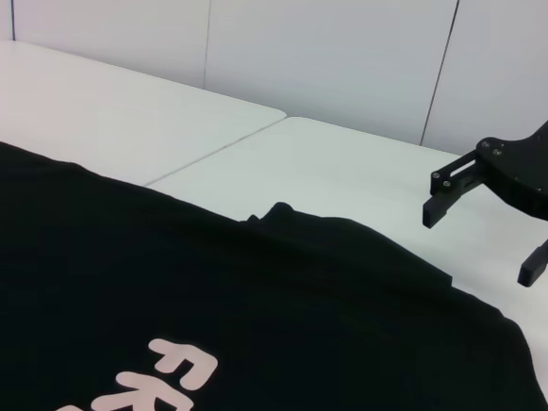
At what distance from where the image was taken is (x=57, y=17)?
3.179 ft

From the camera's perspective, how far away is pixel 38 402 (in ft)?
0.977

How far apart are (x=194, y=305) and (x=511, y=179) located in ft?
0.727

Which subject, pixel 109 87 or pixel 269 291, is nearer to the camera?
pixel 269 291

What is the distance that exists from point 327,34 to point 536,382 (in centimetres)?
58.8

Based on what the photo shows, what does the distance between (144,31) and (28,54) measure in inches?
7.57

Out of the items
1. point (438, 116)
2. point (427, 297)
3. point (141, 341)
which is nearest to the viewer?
point (141, 341)

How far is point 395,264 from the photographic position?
18.36 inches

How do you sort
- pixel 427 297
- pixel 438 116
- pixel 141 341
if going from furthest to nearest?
pixel 438 116
pixel 427 297
pixel 141 341

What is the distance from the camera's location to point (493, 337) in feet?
1.302

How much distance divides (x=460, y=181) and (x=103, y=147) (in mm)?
395

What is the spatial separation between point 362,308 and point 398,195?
249mm

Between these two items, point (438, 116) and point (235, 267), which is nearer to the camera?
point (235, 267)

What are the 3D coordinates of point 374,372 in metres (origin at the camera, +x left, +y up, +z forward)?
(-0.062, -0.102, 0.351)

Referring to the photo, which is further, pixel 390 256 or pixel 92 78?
pixel 92 78

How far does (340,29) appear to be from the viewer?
815mm

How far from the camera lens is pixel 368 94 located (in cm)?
83.3

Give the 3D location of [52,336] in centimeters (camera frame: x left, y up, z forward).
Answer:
(13.2, -7.8, 34.5)

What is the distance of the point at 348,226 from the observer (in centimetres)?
51.9

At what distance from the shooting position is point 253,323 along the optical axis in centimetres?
38.0

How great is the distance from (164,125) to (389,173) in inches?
11.22

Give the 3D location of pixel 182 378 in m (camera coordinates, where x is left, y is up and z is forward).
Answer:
(0.052, -0.098, 0.327)

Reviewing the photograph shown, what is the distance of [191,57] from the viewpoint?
91.5cm
